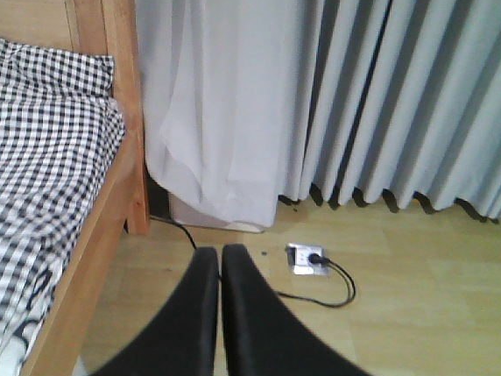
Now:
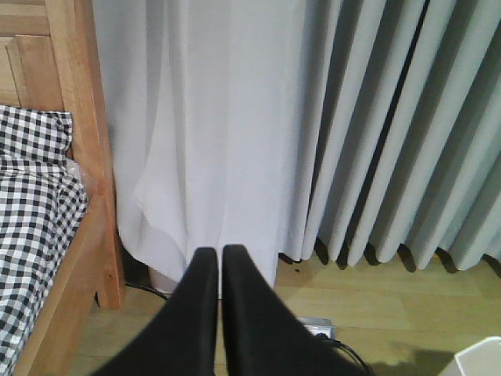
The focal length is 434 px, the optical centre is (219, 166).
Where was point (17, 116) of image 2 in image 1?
[71, 58]
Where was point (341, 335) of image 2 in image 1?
[330, 256]
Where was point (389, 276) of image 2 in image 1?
[374, 215]
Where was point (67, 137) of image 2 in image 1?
[109, 77]
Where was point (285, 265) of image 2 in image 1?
[285, 205]
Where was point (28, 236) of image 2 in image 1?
[88, 139]
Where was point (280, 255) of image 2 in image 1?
[280, 197]
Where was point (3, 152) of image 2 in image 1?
[61, 86]
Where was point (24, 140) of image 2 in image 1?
[76, 77]
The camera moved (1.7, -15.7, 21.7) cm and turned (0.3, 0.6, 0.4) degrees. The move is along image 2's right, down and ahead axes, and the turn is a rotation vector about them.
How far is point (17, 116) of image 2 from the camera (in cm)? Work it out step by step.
In image 1: (71, 58)
Lens distortion: small
Corrected for the turn = (71, 58) rotated by (-0.3, -0.6, -0.4) degrees = (65, 61)
Shift in y = 61 - 116 = -55 px
Pixels from centre = 61 - 166 = -105 px
Depth = (focal length × move down - pixels from centre × move ahead) / shift = (434 × (-15.7) - (-105) × 21.7) / (-55) = (-6813.8 - (-2278.5)) / (-55) = -4535.3 / (-55) = 82.5 cm
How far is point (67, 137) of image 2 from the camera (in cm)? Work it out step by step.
In image 1: (109, 77)
Lens distortion: small
Corrected for the turn = (109, 77) rotated by (-0.3, -0.6, -0.4) degrees = (104, 80)
Shift in y = 80 - 137 = -57 px
Pixels from centre = 80 - 166 = -86 px
Depth = (focal length × move down - pixels from centre × move ahead) / shift = (434 × (-15.7) - (-86) × 21.7) / (-57) = (-6813.8 - (-1866.2)) / (-57) = -4947.6 / (-57) = 86.8 cm
